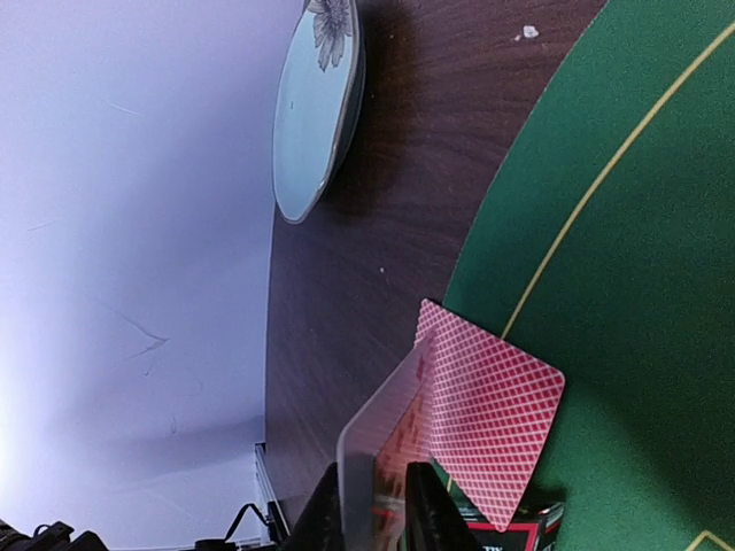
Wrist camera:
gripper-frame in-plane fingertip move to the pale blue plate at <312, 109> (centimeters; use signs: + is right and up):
(-5.4, 9.0)
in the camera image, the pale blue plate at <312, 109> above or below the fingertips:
above
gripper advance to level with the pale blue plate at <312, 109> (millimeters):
278
